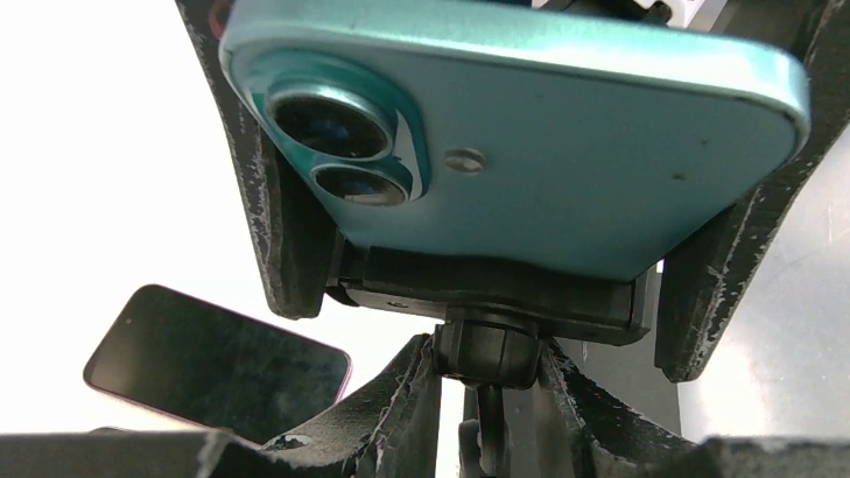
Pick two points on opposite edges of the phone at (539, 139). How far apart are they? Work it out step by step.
Actual size: about 7.6 cm
Opposite edges: (244, 102), (775, 169)
Size in pixels = sqrt((775 - 244)^2 + (169 - 102)^2) = 535 px
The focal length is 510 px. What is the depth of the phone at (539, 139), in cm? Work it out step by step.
Depth = focal length * actual size / size in pixels = 510 * 7.6 / 535 = 7.2 cm
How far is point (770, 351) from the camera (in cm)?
38.3
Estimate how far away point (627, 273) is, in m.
0.116
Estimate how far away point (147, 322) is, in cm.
32.2
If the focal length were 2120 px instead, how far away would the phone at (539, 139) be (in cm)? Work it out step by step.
Depth = focal length * actual size / size in pixels = 2120 * 7.6 / 535 = 30.1 cm
